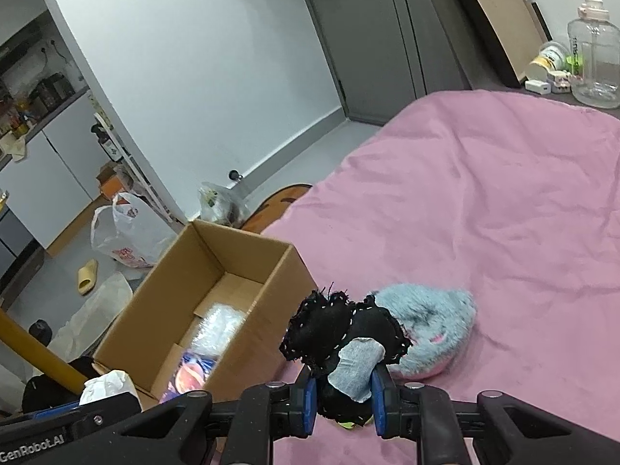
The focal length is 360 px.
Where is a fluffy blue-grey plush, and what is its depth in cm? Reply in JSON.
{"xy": [436, 320], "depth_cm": 26.5}
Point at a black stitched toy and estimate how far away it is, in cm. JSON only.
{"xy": [337, 337], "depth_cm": 12.2}
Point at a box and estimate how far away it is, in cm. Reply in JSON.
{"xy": [248, 271], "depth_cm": 41.1}
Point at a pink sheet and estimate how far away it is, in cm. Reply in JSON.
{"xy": [582, 234], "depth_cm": 32.8}
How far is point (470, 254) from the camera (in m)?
0.353
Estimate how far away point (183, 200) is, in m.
1.264
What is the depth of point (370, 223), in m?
0.439
